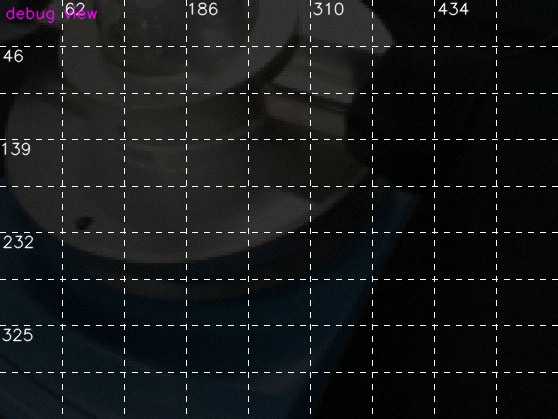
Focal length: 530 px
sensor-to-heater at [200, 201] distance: 0.164 metres.
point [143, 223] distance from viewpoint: 0.162 metres.
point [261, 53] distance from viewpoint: 0.156 metres.
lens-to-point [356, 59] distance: 0.155 metres.
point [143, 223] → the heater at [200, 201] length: 0.018 metres.
